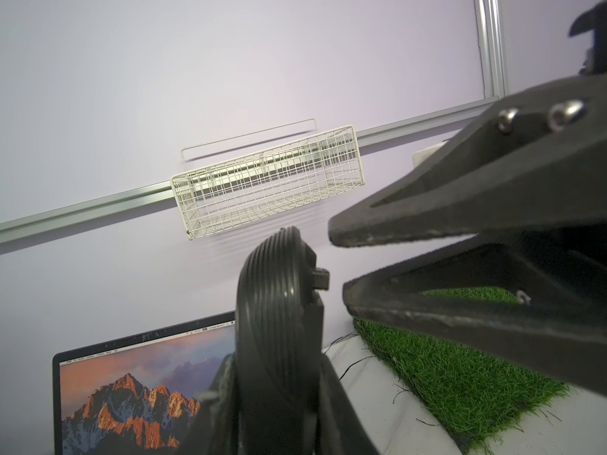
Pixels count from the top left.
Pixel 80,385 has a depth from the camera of 33.8 cm.
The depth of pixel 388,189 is 8.9 cm.
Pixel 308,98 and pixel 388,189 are 48.0 cm apart.
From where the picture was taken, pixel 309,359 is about 7.2 cm away.
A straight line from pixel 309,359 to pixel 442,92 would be 68.3 cm long.
